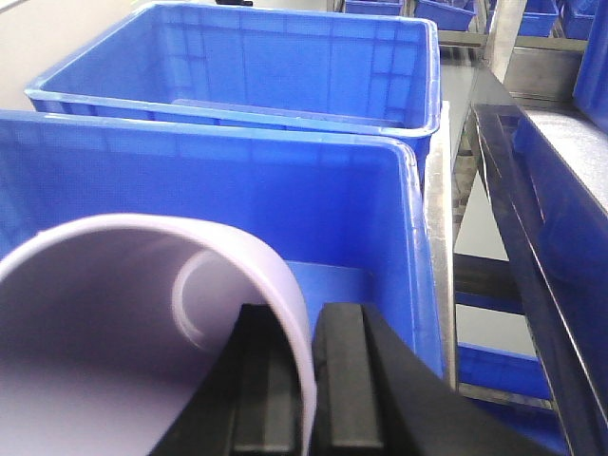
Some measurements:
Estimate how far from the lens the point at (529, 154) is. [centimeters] 42.1 cm
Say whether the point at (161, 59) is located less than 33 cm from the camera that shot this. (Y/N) N
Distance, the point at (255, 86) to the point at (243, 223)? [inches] 13.7 in
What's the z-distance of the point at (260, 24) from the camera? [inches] 27.2 in
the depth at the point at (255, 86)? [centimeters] 75.7 cm
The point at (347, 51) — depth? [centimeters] 69.1 cm
